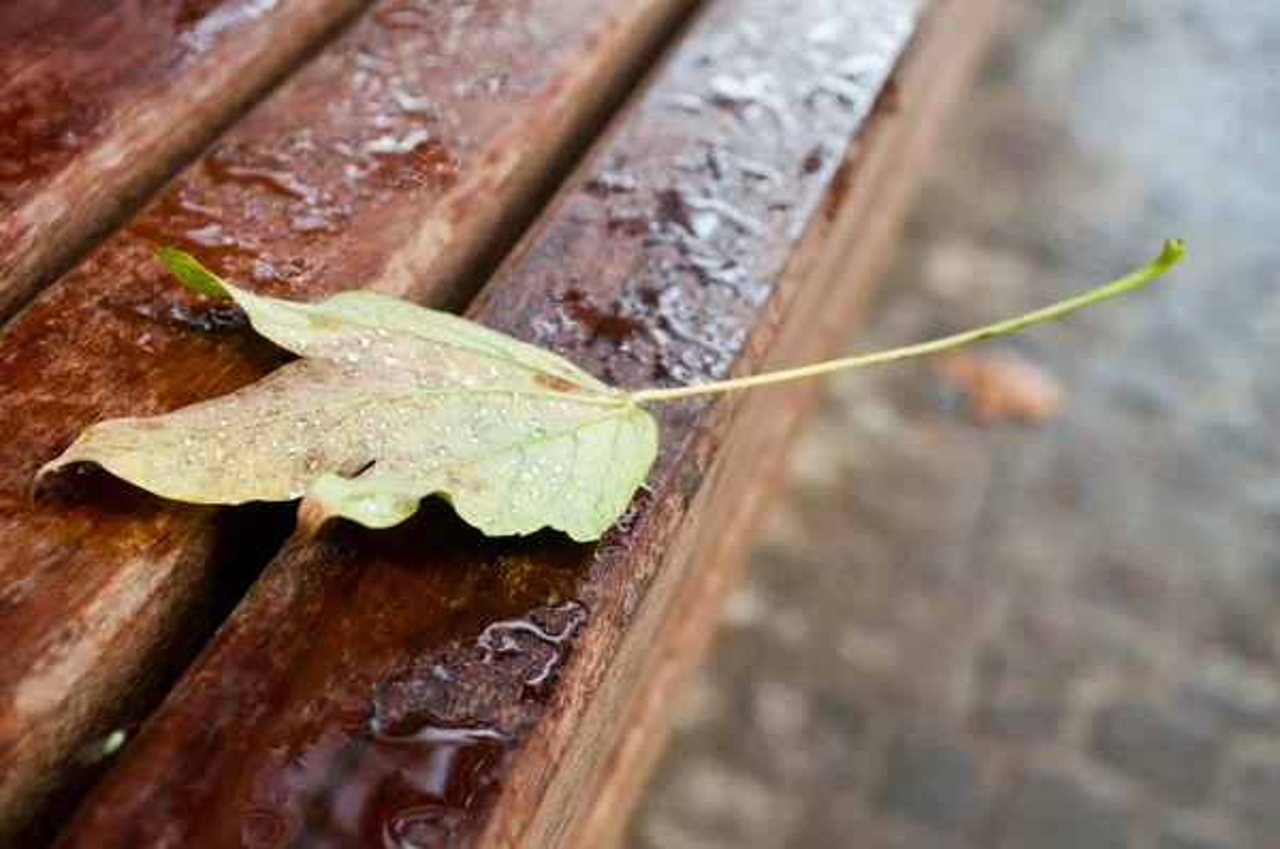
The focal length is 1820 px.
> how long the small brown leaf on ground at x=1001, y=385 in real life
I need it in meters. Round it.
0.1 metres.
> would the small brown leaf on ground at x=1001, y=385 be more than 0.11 metres across
(Y/N)
N.
> If I'm looking through this camera, how far away is the stone paving block at x=1157, y=749, in meters? Round it.
1.1 metres.
> Using depth, how far is the small brown leaf on ground at x=1001, y=385 from the stone paving block at x=1157, y=749, in meters? Round it.
0.3 metres.
